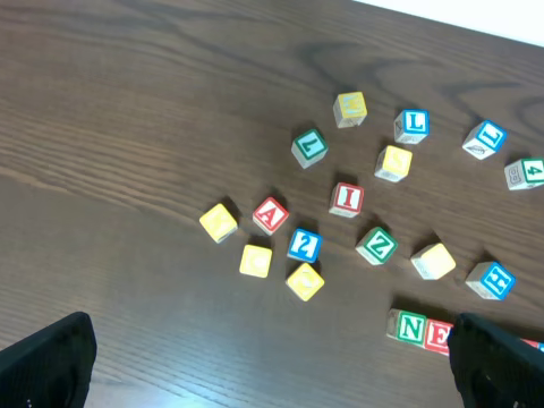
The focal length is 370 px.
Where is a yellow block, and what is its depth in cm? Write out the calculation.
Location: (257, 255)
Edge pixels: (241, 258), (269, 264)
Apparent size = sqrt((269 - 241)^2 + (264 - 258)^2) = 29 px
Actual size ≈ 3.0 cm
Distance = focal length * actual size / apparent size = 370 * 3.0 / 29 = 38.3 cm
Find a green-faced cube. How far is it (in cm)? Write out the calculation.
Location: (375, 248)
Edge pixels: (366, 259), (388, 234)
Apparent size = sqrt((388 - 366)^2 + (259 - 234)^2) = 33 px
Actual size ≈ 3.6 cm
Distance = focal length * actual size / apparent size = 370 * 3.6 / 33 = 40.4 cm
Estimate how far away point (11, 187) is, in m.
0.426
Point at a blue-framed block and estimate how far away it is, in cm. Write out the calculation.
Location: (305, 244)
Edge pixels: (291, 241), (319, 251)
Apparent size = sqrt((319 - 291)^2 + (251 - 241)^2) = 30 px
Actual size ≈ 3.2 cm
Distance = focal length * actual size / apparent size = 370 * 3.2 / 30 = 39.5 cm
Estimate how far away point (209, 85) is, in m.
0.465
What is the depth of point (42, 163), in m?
0.434
